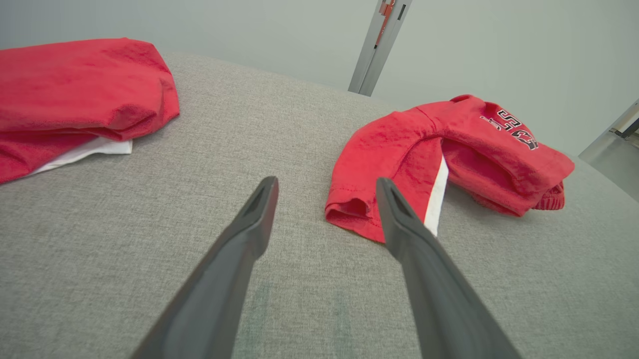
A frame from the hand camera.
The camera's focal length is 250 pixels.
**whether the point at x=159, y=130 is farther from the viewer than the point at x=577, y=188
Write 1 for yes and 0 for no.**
0

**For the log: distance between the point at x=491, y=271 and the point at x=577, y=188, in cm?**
36

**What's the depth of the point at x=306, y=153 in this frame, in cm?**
24

